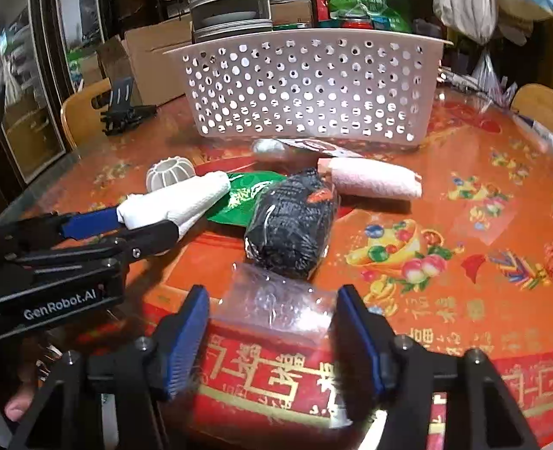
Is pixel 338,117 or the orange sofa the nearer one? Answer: not found
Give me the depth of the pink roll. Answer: 6.9 inches
